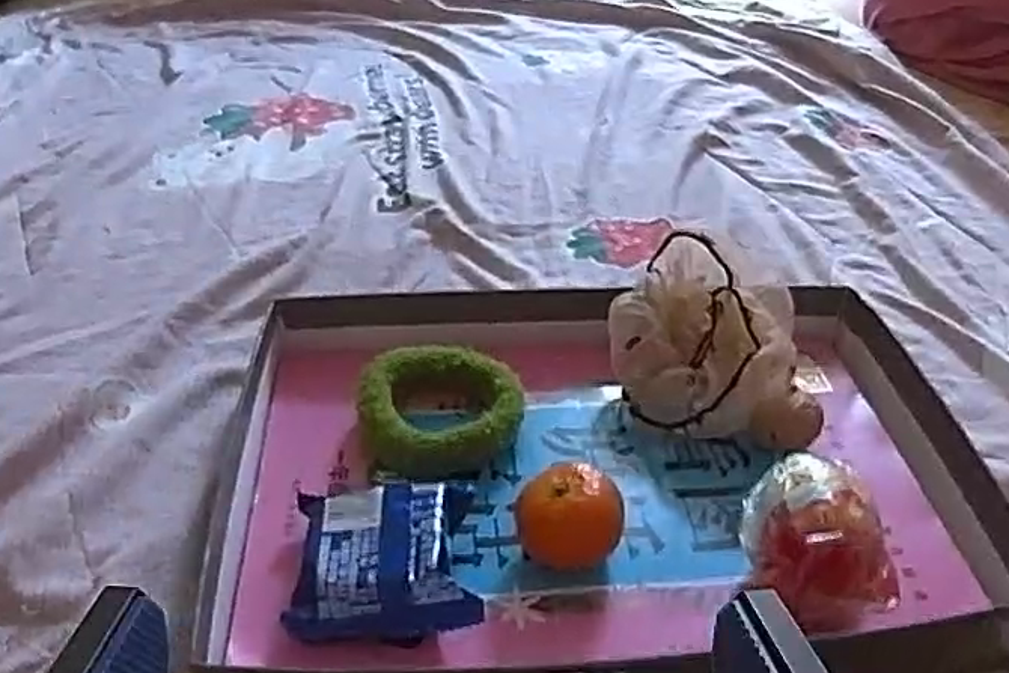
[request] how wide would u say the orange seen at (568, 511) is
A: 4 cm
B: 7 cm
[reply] A
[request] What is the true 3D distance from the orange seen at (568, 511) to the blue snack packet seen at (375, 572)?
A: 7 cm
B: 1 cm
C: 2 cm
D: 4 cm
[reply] A
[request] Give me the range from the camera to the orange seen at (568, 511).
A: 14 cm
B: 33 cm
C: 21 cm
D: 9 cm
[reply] B
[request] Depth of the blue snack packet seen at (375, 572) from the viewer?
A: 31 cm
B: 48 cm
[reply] A
